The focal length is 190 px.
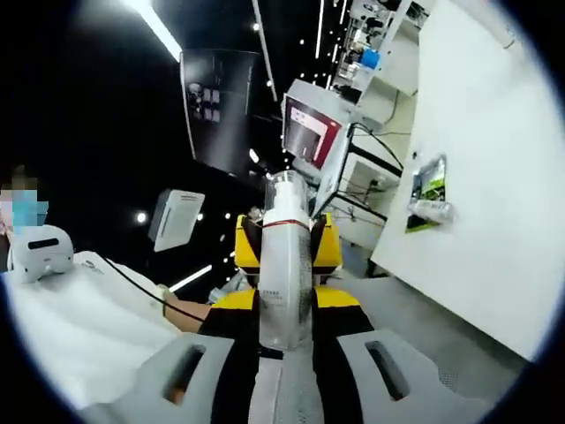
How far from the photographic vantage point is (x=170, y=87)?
157.3cm

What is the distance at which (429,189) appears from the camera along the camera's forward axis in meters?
0.28

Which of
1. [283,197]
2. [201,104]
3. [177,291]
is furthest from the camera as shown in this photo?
[177,291]

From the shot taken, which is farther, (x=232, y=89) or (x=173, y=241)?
(x=173, y=241)

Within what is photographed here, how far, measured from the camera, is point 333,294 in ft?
0.31

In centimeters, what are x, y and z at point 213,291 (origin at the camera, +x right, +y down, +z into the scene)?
(-202.1, 235.8, 471.3)

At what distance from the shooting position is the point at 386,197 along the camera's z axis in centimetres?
204.1

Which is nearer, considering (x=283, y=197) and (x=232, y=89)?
(x=283, y=197)

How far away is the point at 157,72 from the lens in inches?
49.59

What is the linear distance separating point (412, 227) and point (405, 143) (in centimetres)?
239.1

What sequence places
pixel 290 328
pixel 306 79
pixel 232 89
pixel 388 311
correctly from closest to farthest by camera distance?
pixel 290 328 < pixel 388 311 < pixel 232 89 < pixel 306 79

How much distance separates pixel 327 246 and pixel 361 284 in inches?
11.42

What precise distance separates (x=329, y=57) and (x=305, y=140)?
5.71 meters

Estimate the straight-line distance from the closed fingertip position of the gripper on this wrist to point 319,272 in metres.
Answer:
0.02

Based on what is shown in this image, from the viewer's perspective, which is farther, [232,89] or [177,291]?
[177,291]

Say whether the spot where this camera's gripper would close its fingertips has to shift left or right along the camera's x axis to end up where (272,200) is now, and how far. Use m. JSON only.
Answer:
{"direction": "left", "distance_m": 0.019}

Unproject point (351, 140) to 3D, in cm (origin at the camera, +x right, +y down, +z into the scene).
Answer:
(20.3, -20.5, 50.7)

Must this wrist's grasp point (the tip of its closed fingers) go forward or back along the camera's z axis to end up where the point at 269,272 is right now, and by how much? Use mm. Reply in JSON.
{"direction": "back", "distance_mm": 25}

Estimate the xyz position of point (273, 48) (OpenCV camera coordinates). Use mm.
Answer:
(-218, -3280, 2769)

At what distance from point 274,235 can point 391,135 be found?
3.47 metres

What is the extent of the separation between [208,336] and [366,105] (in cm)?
394.1

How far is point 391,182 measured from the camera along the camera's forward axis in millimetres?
1873

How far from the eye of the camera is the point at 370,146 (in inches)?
71.87

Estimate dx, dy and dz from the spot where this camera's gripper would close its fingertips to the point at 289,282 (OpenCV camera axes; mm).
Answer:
(-8, -16, -32)

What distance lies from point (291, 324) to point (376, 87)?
4058 millimetres

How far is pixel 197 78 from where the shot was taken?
1.739ft

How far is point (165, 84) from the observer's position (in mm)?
1471
